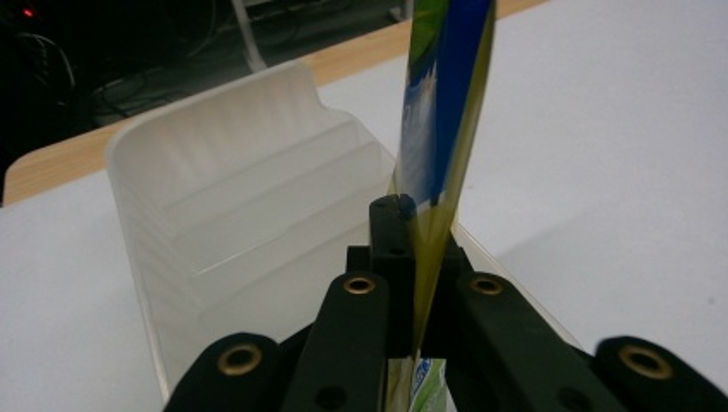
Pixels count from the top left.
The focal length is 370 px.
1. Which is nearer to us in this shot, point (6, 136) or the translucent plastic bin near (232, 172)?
Looks like the translucent plastic bin near (232, 172).
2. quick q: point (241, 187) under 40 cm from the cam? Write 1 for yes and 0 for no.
1
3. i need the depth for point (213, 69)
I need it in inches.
It's about 63.4 in away.
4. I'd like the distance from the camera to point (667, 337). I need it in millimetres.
203 mm.
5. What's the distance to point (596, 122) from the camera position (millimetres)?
310 mm, roughly.
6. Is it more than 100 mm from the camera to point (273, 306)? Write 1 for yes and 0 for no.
1
